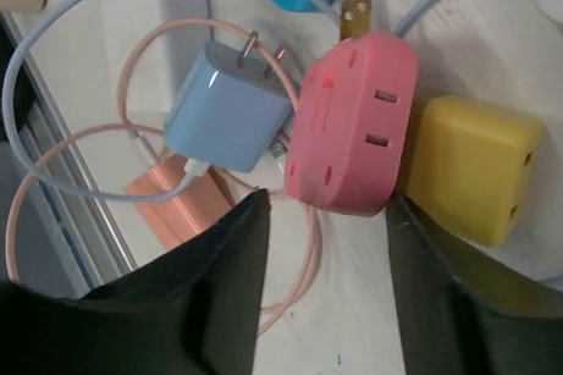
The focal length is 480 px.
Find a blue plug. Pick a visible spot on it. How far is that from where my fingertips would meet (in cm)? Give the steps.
Where the fingertips would meet: pixel (327, 202), depth ~ 14.9 cm
Blue plug: pixel (231, 109), depth ~ 18.6 cm
Forward = object depth - fingertip depth = 18.6 - 14.9 = 3.7 cm
Right of the fingertips ~ -3.8 cm
Down from the fingertips ~ -3.1 cm
Distance = sqrt(forward**2 + right**2 + down**2) = sqrt(3.7**2 + (-3.8)**2 + (-3.1)**2) = 6.1 cm
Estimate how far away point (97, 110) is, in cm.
31.8
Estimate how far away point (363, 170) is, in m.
0.137
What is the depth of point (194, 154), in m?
0.195
